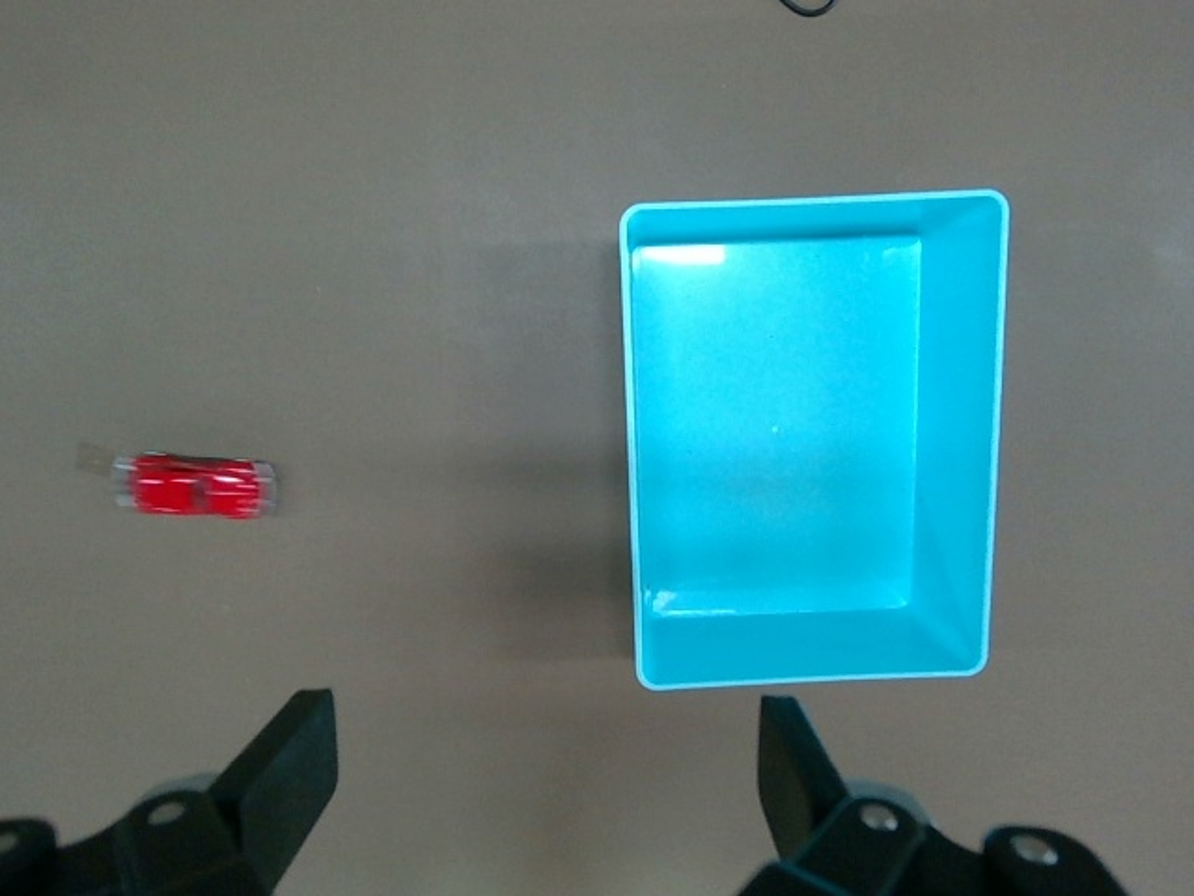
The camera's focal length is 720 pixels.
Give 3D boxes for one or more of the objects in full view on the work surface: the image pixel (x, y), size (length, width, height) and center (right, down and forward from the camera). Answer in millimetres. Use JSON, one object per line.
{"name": "blue plastic bin", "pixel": [814, 383], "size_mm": [319, 236, 94], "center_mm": [143, -5, 516]}

